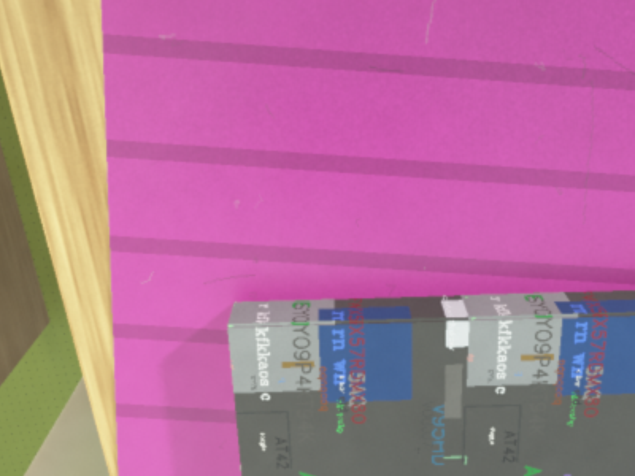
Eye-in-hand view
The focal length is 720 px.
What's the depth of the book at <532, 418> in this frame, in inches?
10.1
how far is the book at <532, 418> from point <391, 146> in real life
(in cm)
10.9
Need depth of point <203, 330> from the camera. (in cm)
26.4
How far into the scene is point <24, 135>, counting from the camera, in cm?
23.9
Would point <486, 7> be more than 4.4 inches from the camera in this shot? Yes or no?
yes
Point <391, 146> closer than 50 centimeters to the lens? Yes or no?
yes
